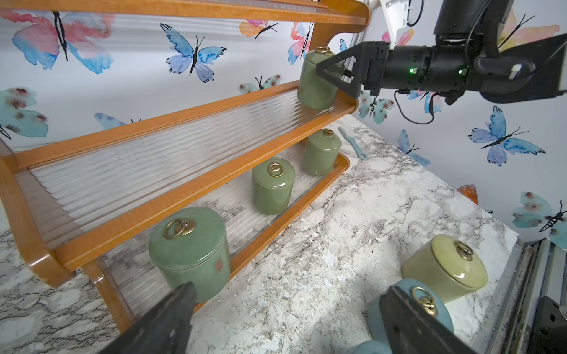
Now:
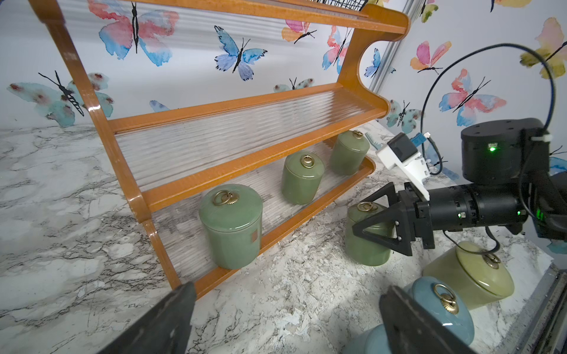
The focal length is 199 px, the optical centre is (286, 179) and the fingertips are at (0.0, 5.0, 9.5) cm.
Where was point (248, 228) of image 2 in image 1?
[210, 258]
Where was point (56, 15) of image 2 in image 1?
out of view
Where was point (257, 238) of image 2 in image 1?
[223, 266]
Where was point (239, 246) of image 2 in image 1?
[203, 279]
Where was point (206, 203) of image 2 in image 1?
[158, 236]
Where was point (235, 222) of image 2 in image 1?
[194, 255]
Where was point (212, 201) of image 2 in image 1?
[164, 234]
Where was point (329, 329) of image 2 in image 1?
[311, 349]
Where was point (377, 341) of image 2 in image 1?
[364, 352]
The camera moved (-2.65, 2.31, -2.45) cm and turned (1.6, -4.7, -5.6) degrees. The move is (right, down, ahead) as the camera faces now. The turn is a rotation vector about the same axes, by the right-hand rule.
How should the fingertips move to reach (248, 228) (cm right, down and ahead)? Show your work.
Same point in image 1: (210, 258)
Lens distortion: small
Without the rotation = (210, 258) rotated by (-1.6, 4.7, 5.6) degrees = (220, 255)
Disparity in x = 220 - 248 = -28 px
Pixels from centre = 220 - 286 = -66 px
Depth = (focal length * move right - pixels from centre * move ahead) / disparity = (199 * (-2.65) - (-66) * (-2.45)) / (-28) = (-527.35 - 161.7) / (-28) = -689.05 / (-28) = 24.6 cm
Right of the camera ~ -4.7 cm
Down from the camera ~ 5.6 cm
Offset = (right, down, depth) - fingertips = (-4.7, 5.6, 24.6) - (0.0, 5.0, 9.5) = (-4.7, 0.6, 15.1) cm
Would the fingertips close on that exact spot? no
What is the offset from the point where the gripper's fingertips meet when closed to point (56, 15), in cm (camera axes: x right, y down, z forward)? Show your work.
Same point in image 1: out of view, so can't triangulate
Depth ~ 11.7 cm
Right of the camera ~ -13.5 cm
Down from the camera ~ -9.1 cm
Offset = (right, down, depth) - fingertips = (-13.5, -9.1, 11.7) - (0.0, 5.0, 9.5) = (-13.5, -14.1, 2.2) cm
Would the fingertips close on that exact spot? no
